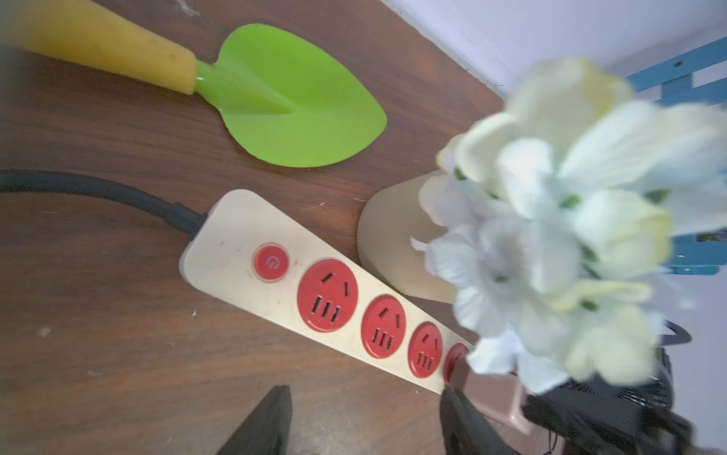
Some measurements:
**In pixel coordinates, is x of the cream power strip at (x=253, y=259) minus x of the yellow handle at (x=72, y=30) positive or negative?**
positive

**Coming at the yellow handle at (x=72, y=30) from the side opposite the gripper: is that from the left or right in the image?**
left

